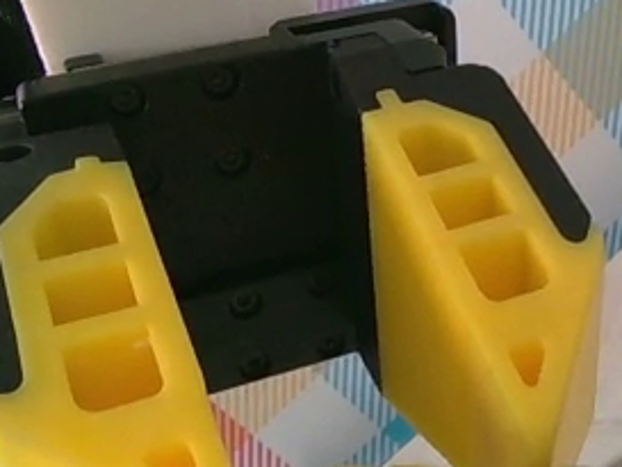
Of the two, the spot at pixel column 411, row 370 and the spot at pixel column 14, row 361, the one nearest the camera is the spot at pixel column 14, row 361.
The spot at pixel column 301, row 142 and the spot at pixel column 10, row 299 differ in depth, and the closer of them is the spot at pixel column 10, row 299.
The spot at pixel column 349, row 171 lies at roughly 157 millimeters from the camera.
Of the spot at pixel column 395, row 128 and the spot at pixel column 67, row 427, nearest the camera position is the spot at pixel column 67, row 427.
